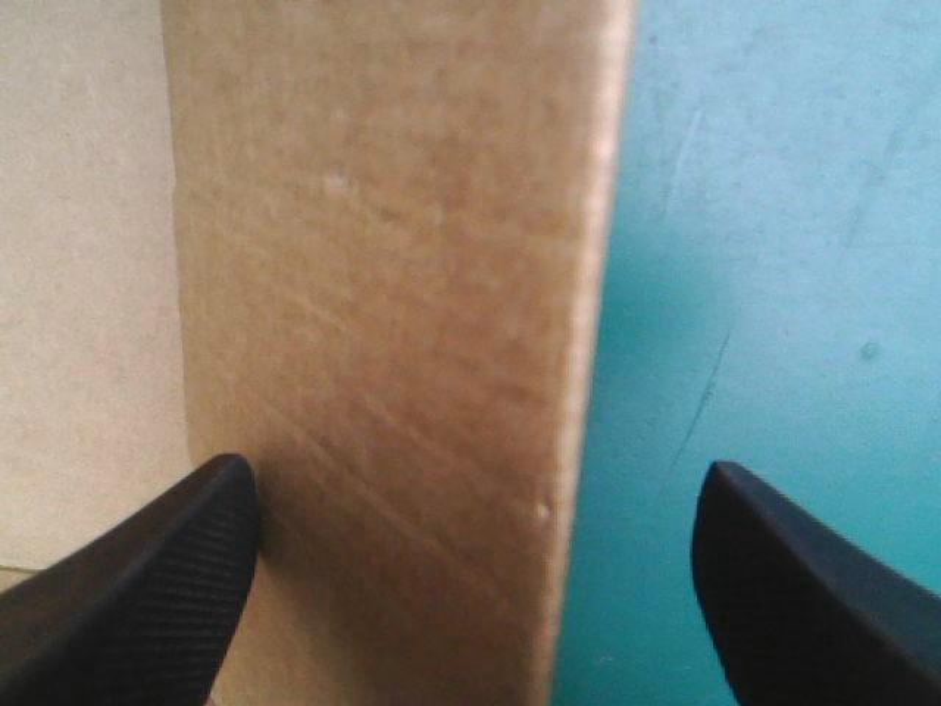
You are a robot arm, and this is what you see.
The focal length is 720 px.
Check the wrist cam and decide if the hand goes up or down to aim at the teal-green tabletop cover seen at (765, 221). Return JSON.
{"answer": "up"}
Approach-axis distance from fingertips to the teal-green tabletop cover seen at (765, 221), please. [m] Round it. Return JSON.
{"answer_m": 0.06}
How far is the teal-green tabletop cover seen at (765, 221) displaced sideways from the gripper fingers (m)? Round it. Return JSON. Use signs: + is right.
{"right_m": 0.06}
